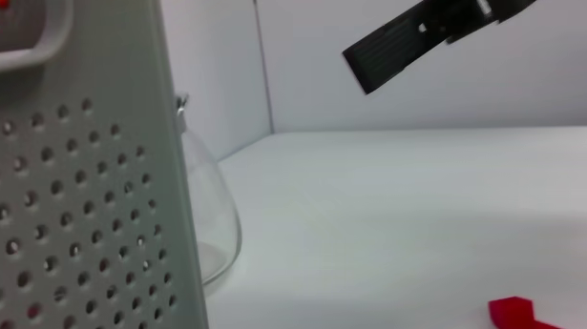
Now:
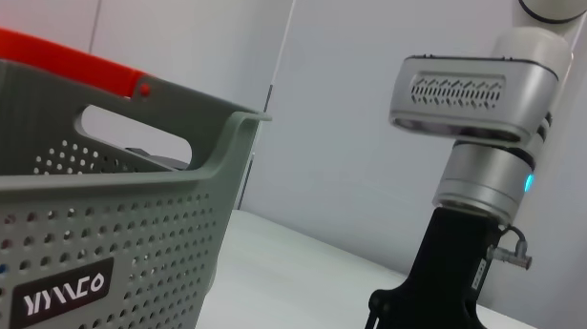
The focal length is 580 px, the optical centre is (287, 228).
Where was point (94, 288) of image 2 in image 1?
out of view
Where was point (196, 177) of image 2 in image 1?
[3, 69]
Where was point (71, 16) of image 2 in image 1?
out of view
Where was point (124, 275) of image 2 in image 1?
out of view
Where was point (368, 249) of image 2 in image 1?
[444, 116]
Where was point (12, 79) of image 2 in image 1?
out of view
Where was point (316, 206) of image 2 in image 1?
[360, 91]
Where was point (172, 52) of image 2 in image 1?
out of view
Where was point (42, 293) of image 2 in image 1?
out of view
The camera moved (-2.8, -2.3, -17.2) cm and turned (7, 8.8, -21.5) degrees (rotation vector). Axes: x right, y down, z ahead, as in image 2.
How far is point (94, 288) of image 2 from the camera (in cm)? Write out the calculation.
Match in image 1: out of view, so can't triangulate
Depth by eye ≈ 27.8 cm
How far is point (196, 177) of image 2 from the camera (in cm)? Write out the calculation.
Match in image 1: (3, 69)
Lens distortion: small
With the camera's turn undone = (3, 69) rotated by (-7, -8.8, 21.5) degrees = (-30, 19)
Disparity in x = -30 - 196 = -226 px
Pixels from centre = -30 - 287 = -317 px
Depth = (focal length × move right - pixels from centre × move ahead) / disparity = (580 × (-2.8) - (-317) × (-17.2)) / (-226) = (-1624 - 5452.4) / (-226) = -7076.4 / (-226) = 31.3 cm
